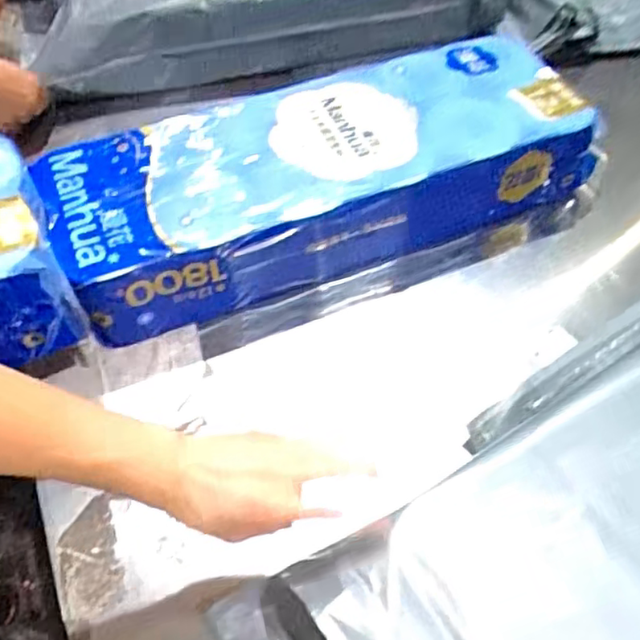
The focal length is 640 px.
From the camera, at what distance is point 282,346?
0.678m

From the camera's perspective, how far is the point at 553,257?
2.372 ft

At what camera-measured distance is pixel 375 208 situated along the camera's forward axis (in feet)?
2.142

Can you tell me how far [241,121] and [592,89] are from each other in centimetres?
56.8

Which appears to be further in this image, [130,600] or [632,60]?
[632,60]

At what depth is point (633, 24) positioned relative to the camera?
94.9 cm

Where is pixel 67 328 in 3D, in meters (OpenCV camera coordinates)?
(-0.224, 0.007, 0.564)

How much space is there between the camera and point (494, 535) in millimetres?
425

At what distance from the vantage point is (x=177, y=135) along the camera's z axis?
69.2 cm

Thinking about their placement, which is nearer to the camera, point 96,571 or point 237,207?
point 96,571

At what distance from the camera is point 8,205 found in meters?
0.535

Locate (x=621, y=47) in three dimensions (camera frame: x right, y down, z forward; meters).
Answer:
(0.449, -0.406, 0.948)

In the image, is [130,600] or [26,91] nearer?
[130,600]

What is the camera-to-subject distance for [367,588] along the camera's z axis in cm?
40.6

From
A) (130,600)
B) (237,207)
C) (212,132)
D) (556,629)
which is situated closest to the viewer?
(556,629)

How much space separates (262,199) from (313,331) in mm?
151

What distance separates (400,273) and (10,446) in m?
0.460

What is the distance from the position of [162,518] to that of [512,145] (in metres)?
0.509

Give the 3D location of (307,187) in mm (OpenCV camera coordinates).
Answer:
(-13, -135, 648)

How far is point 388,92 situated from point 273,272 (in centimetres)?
26.1

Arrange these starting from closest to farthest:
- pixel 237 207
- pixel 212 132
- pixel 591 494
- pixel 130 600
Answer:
pixel 591 494 → pixel 130 600 → pixel 237 207 → pixel 212 132

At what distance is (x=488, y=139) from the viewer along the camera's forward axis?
67.1cm

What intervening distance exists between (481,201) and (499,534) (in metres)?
0.406
